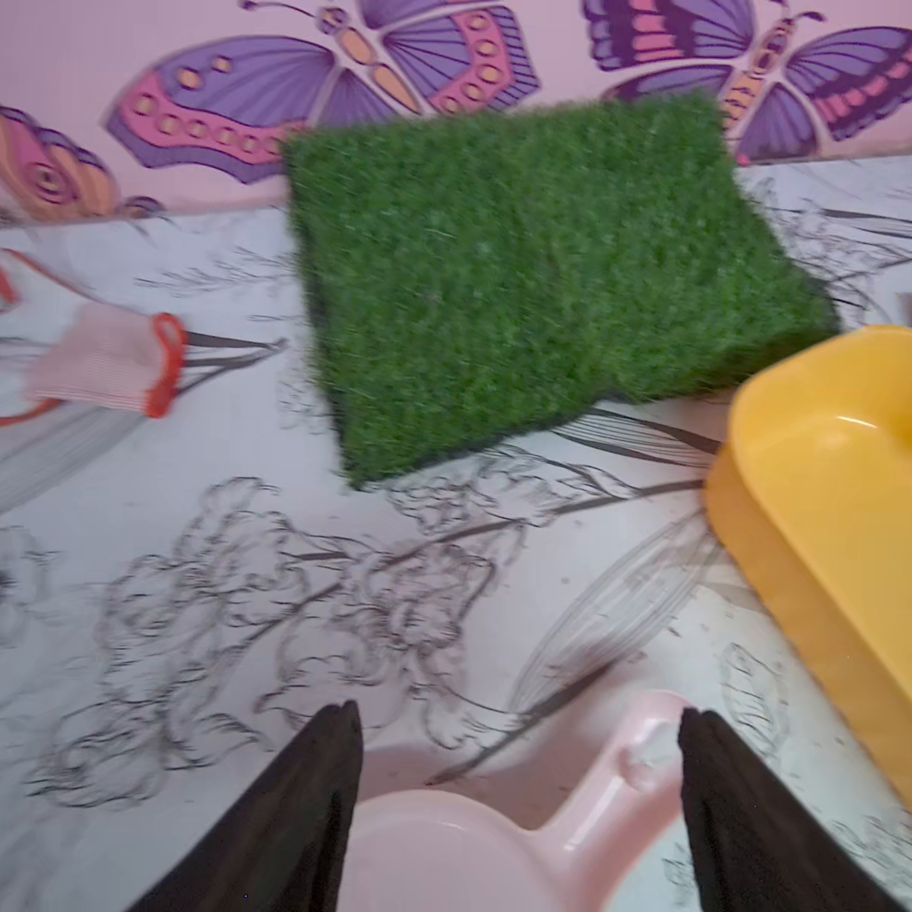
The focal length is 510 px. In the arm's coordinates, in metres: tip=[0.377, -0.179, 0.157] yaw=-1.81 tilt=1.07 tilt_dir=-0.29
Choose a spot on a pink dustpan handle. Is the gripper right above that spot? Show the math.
Pink dustpan handle: at (619, 809)
Spot straight below the gripper: (493, 781)
Offset right in the image ≈ 0.046 m
Offset up in the image ≈ -0.009 m
Image right, in the arm's axes = (cos(yaw), sin(yaw)) = (cos(-1.81), sin(-1.81)) = (-0.237, -0.972)
Image up, in the arm's axes = (-sin(yaw), cos(yaw)) = (0.972, -0.237)
Move = offset right × image right + offset up × image up = 0.046 × (-0.237, -0.972) + (-0.009) × (0.972, -0.237) = (-0.020, -0.043) m
Goal = tip + move = (0.377, -0.179) + (-0.020, -0.043) = (0.357, -0.222) m
Distance to move = √((-0.020)² + (-0.043)²) = 0.047 m
Lined up (within 0.02 m)? 0.047 ≥ 0.02, so no
